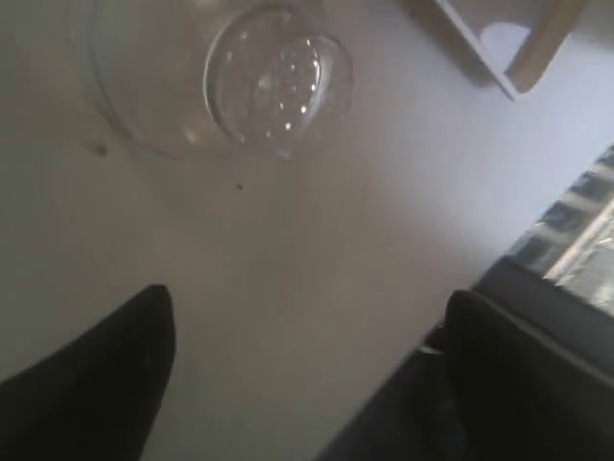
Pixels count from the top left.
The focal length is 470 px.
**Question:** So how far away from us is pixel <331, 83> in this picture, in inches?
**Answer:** 9.9 inches

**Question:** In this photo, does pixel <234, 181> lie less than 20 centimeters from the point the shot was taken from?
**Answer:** no

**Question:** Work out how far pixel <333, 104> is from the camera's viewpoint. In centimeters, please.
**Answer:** 26.0 centimeters

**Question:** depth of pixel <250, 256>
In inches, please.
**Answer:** 10.6 inches

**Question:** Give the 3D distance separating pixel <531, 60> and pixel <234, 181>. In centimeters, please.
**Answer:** 26.8 centimeters

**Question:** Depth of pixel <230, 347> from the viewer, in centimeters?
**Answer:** 29.2 centimeters

